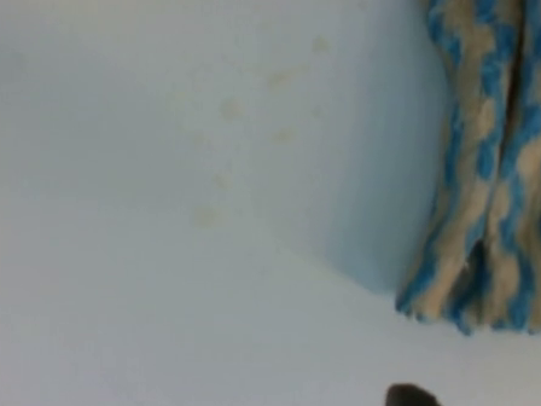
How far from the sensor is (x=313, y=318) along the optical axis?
242 millimetres

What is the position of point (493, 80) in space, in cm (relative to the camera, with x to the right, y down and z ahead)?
(6.5, -3.6, 21.8)

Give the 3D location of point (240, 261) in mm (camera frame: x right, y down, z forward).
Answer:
(-10, 19, 241)

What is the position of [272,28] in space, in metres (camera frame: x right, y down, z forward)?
(0.000, -0.058, 0.244)

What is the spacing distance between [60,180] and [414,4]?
129mm

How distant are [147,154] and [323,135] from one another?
0.191 feet

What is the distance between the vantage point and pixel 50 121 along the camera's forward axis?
9.46 inches

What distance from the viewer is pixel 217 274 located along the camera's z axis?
9.46 inches

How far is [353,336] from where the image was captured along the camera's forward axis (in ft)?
0.792

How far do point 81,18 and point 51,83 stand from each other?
0.024 meters

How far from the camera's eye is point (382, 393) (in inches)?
9.41

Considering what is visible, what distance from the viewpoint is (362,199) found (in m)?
0.242

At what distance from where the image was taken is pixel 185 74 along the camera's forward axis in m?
0.243

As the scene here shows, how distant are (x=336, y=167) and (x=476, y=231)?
1.97 inches

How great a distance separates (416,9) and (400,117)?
35 millimetres

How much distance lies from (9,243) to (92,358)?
0.047 meters

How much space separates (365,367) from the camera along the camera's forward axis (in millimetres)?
241

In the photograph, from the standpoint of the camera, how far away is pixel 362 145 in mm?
243
